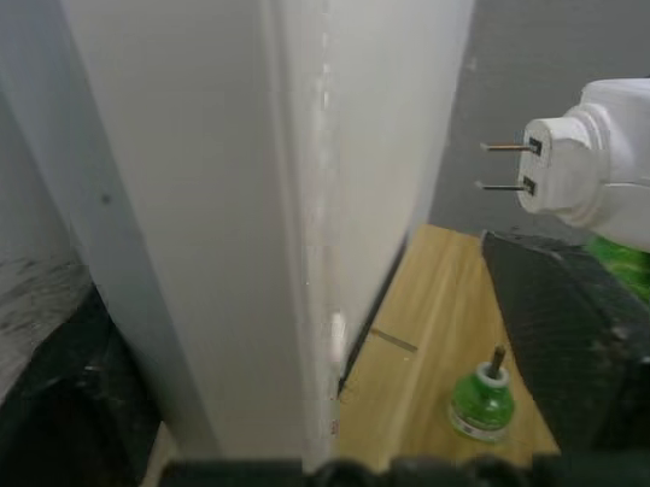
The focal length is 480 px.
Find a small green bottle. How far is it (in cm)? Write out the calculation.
Location: (479, 402)
Edge pixels: (482, 363), (482, 440)
Size in the image = 440 - 363 = 77 px
Real size ≈ 5.5 cm
Depth = focal length · real size / size in the image = 480 · 5.5 / 77 = 34.3 cm
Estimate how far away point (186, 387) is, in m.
0.073
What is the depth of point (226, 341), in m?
0.067
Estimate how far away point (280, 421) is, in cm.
7.7
